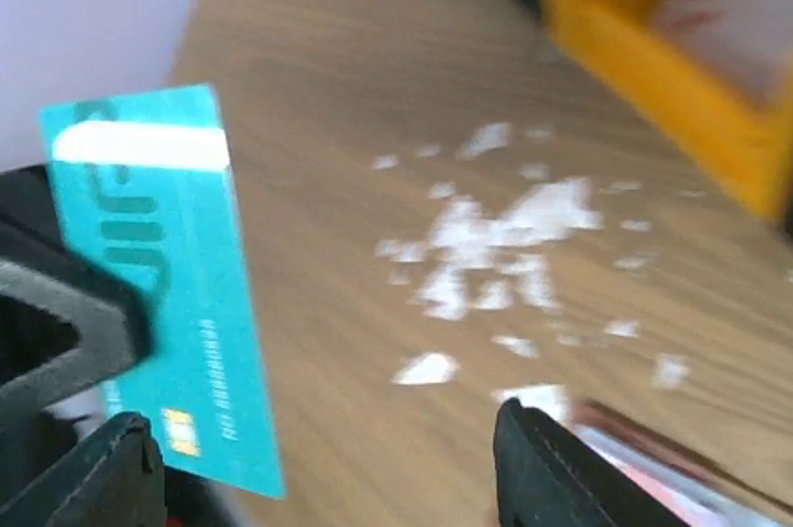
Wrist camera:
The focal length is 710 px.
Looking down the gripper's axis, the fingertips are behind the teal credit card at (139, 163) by 6 cm.
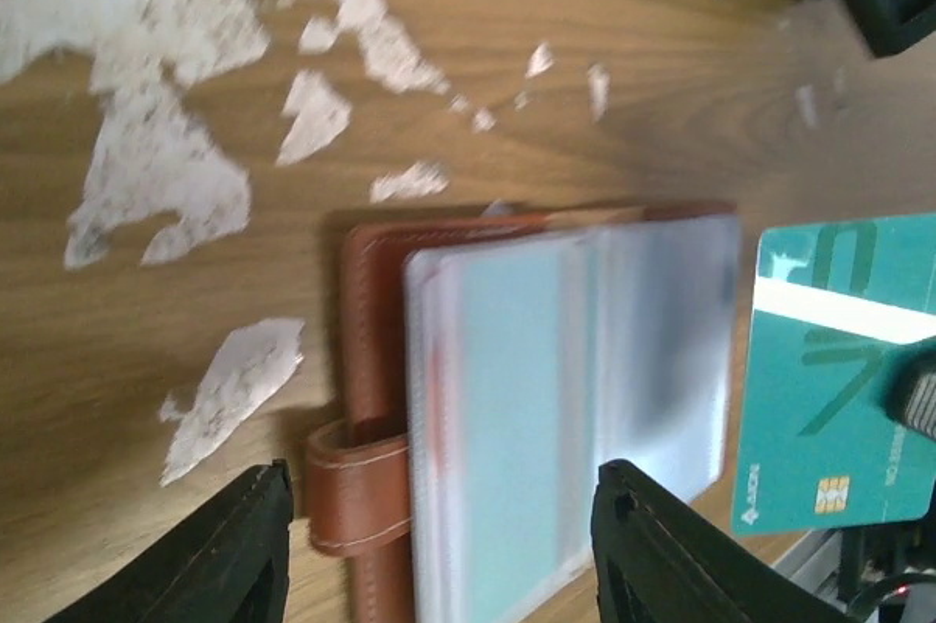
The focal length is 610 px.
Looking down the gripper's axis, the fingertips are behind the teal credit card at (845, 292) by 5 cm.
